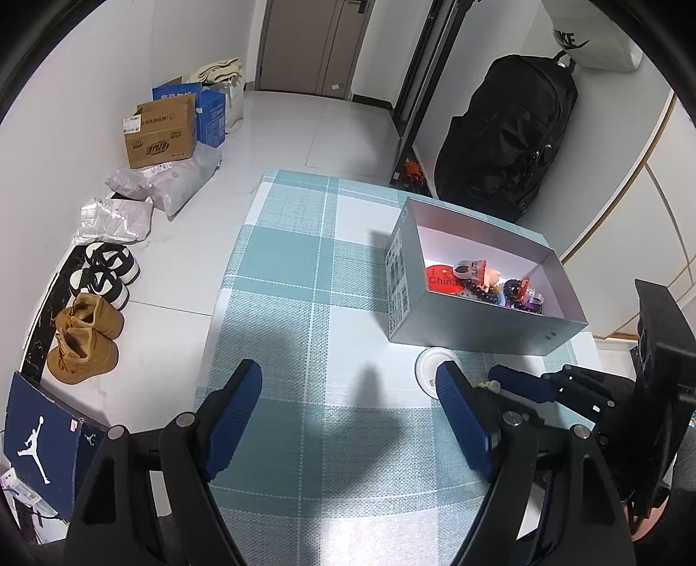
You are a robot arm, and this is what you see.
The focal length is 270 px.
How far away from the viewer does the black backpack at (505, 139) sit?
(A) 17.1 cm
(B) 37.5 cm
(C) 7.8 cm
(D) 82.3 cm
B
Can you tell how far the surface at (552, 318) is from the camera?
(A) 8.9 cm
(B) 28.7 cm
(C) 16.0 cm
C
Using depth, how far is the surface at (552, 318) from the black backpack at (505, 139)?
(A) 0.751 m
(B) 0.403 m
B
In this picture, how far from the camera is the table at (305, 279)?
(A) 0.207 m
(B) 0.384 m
A
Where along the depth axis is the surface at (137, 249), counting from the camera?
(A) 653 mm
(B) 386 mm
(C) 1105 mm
A
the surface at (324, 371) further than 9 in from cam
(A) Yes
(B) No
B
